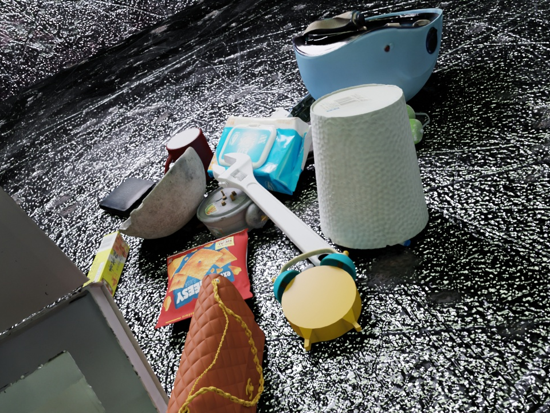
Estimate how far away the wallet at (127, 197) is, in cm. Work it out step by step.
Endpoints: (99, 205), (155, 183)
True span ≈ 11.8 cm
Span in pixels = √((155 − 99)² + (205 − 183)²) = 60 px
Focal length ≈ 530 px
Distance from the camera = focal length × true span ÷ span in pixels = 530 × 11.8 ÷ 60 = 104.2 cm
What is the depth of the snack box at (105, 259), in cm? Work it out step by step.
Endpoints: (118, 231), (97, 282)
True span ≈ 8.5 cm
Span in pixels = √((118 − 97)² + (282 − 231)²) = 55 px
Distance from the camera = focal length × true span ÷ span in pixels = 530 × 8.5 ÷ 55 = 81.9 cm
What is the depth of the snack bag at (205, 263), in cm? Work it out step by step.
Endpoints: (155, 327), (252, 294)
True span ≈ 13.8 cm
Span in pixels = √((252 − 155)² + (327 − 294)²) = 102 px
Distance from the camera = focal length × true span ÷ span in pixels = 530 × 13.8 ÷ 102 = 71.7 cm
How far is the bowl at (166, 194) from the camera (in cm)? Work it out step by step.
Endpoints: (195, 150), (123, 233)
True span ≈ 17.9 cm
Span in pixels = √((195 − 123)² + (233 − 150)²) = 110 px
Distance from the camera = focal length × true span ÷ span in pixels = 530 × 17.9 ÷ 110 = 86.2 cm
